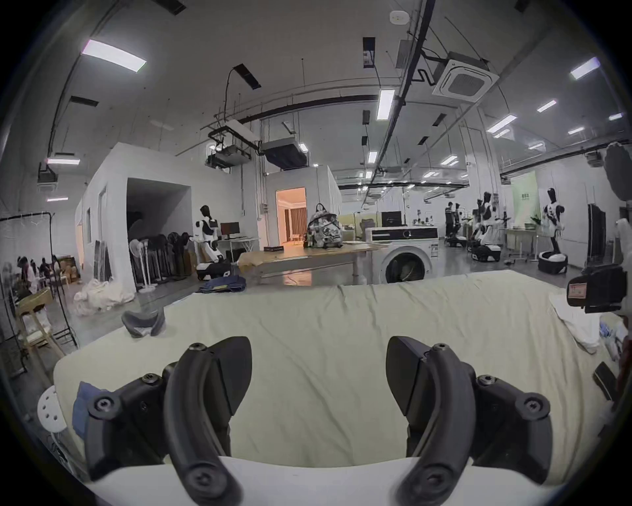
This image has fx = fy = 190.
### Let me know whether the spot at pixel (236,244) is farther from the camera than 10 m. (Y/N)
N.

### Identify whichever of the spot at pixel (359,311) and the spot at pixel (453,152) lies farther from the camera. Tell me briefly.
The spot at pixel (453,152), it's more distant.

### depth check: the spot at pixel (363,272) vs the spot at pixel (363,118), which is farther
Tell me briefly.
Farther: the spot at pixel (363,118)

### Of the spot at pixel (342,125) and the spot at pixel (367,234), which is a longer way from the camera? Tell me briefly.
The spot at pixel (342,125), I'd say.

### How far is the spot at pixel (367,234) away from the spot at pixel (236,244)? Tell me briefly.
I get 4.76 m.

